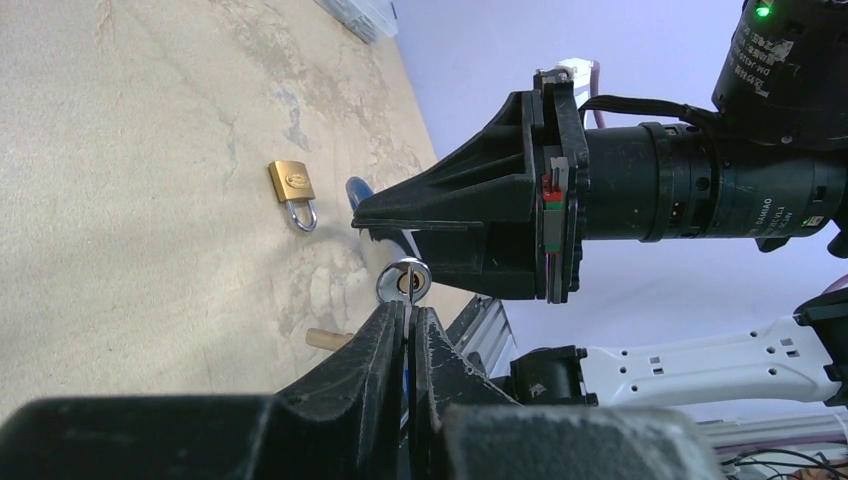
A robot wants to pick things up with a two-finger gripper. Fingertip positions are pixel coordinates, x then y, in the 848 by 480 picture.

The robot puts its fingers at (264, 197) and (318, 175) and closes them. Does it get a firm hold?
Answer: No

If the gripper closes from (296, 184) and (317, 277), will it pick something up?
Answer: No

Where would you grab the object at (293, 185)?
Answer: [[273, 149], [302, 218]]

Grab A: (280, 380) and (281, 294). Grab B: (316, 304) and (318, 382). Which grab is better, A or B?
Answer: B

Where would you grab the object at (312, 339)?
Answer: [[317, 320], [317, 366]]

